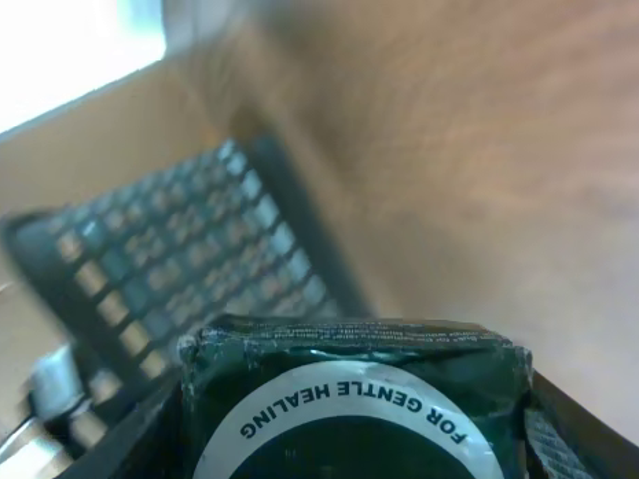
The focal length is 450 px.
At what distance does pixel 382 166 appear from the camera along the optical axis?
0.313 meters

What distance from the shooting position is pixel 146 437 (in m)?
0.072

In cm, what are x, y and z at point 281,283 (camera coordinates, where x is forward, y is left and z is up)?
(50.4, 4.3, -4.9)

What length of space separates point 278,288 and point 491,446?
1.433 feet

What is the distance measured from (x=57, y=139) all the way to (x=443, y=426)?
39.28 inches

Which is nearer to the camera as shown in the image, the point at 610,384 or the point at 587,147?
the point at 587,147

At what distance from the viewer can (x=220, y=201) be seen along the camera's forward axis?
47.6cm

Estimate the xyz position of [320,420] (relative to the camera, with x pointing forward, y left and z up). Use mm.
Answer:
(73, 0, -30)

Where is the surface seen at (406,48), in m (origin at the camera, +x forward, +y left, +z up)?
(0.218, -0.043, 0.094)

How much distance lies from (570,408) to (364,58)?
226 millimetres

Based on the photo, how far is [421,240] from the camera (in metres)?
0.326

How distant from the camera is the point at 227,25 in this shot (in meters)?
0.428

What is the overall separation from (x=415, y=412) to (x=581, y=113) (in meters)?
0.134

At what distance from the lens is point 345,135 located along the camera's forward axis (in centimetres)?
33.6

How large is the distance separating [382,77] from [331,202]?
0.215 m

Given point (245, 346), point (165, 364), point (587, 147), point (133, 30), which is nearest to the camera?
point (245, 346)

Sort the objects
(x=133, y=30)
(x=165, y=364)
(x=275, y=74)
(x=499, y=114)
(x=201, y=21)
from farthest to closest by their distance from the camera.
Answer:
(x=133, y=30), (x=201, y=21), (x=165, y=364), (x=275, y=74), (x=499, y=114)

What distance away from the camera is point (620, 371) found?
0.213 m

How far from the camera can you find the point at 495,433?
0.241ft

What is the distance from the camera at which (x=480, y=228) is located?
25.1 centimetres

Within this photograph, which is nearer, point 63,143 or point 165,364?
point 165,364

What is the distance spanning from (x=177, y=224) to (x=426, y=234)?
0.265 meters
